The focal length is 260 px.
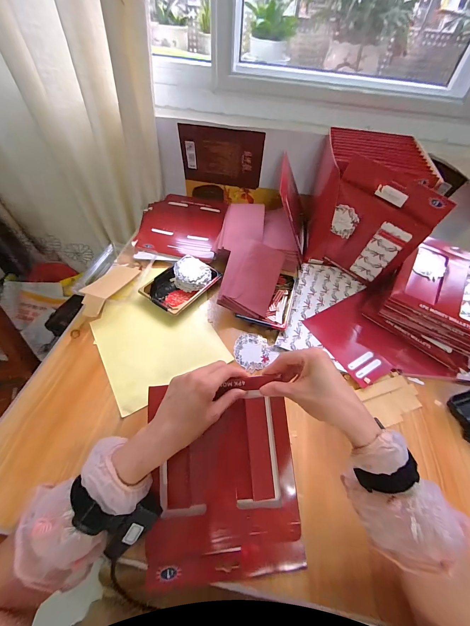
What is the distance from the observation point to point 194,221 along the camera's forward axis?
741 mm

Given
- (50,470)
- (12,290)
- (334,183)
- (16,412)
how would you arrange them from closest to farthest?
(50,470), (16,412), (334,183), (12,290)

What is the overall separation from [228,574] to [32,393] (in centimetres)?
40.0

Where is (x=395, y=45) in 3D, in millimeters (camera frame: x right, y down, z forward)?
(528, -878, 854)

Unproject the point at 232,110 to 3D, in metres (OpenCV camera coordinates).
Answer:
(-0.006, -0.569, 0.728)

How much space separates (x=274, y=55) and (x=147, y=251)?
90.5 cm

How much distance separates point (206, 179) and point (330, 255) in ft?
1.505

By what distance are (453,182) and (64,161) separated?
3.491ft

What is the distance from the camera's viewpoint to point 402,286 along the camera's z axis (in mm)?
505

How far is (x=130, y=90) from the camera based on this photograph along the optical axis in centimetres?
58.4

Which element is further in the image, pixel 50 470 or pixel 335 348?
pixel 335 348

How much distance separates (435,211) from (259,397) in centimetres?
44.0

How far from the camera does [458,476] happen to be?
0.398m

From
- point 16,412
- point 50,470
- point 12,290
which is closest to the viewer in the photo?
point 50,470

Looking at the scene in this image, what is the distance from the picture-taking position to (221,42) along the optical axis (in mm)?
615

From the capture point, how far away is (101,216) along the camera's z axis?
0.903 metres

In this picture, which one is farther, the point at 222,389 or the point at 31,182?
the point at 31,182

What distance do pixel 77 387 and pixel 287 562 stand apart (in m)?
0.409

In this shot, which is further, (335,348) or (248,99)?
(248,99)

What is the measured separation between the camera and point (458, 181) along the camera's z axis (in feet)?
2.100

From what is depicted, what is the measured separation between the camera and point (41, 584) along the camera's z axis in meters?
0.266

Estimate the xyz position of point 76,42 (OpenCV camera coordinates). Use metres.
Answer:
(-0.322, -0.551, 0.529)

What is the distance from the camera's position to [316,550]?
0.335m
